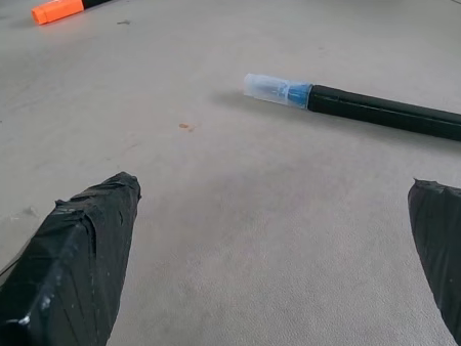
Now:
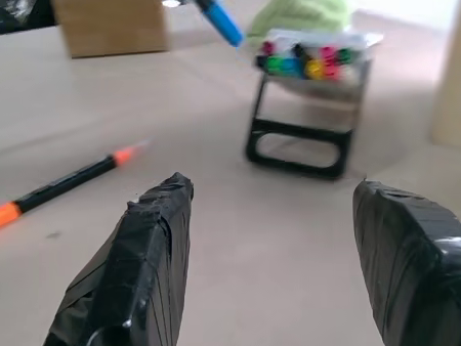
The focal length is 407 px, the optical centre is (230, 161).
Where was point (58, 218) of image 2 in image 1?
[125, 12]
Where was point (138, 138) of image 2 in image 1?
out of view
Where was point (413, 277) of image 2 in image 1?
on the gripper
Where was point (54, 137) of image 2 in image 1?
out of view
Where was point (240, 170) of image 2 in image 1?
out of view
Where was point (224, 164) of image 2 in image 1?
out of view
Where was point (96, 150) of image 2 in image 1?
out of view
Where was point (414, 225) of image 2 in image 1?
on the gripper
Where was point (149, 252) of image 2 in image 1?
on the gripper
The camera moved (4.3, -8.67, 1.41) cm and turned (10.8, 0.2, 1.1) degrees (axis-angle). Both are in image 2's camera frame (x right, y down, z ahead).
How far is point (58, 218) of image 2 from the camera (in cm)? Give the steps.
Match in image 1: (125, 12)
Lens distortion: small
With the camera's turn undone = (125, 12) rotated by (-10.8, -0.2, -1.1) degrees = (127, 96)
Shift in y = 96 - 218 = -122 px
Pixels from centre = 96 - 161 = -65 px
Depth = (focal length * move down - pixels from centre * move ahead) / shift = (407 * (-8.67) - (-65) * 1.41) / (-122) = (-3528.69 - (-91.65)) / (-122) = -3437.04 / (-122) = 28.2 cm
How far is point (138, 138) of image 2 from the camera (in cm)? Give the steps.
Match in image 1: out of view, so can't triangulate
Estimated depth ~ 36.9 cm
